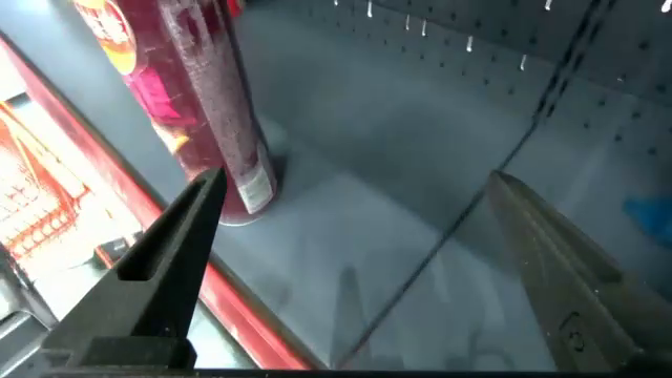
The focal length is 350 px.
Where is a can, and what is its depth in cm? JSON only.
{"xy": [166, 38], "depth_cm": 15.7}
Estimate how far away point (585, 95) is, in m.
0.282
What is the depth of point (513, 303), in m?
0.234
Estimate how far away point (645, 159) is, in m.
0.281
